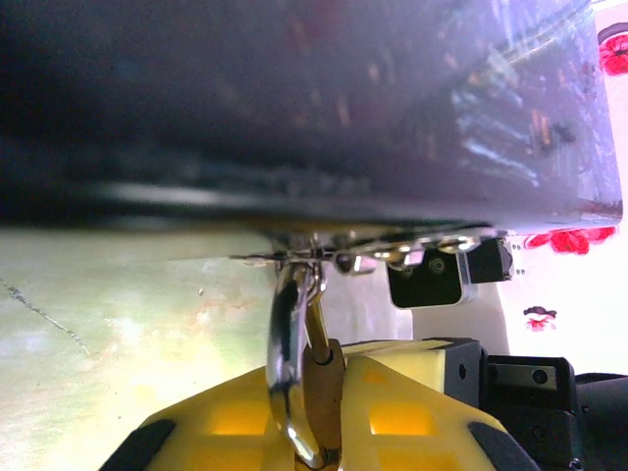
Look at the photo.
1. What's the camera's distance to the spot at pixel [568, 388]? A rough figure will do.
16 cm
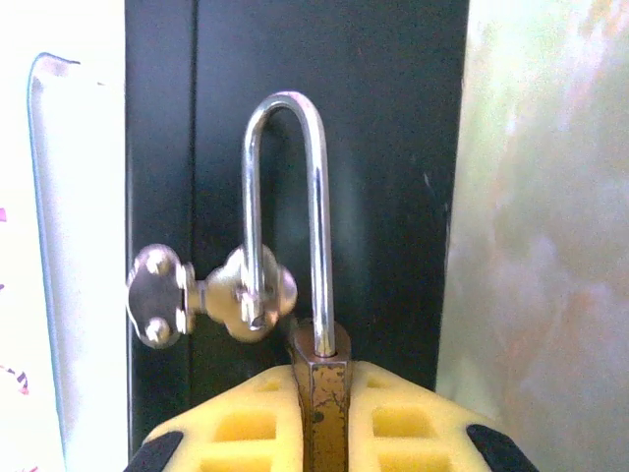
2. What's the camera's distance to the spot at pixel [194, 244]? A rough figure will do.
10 cm
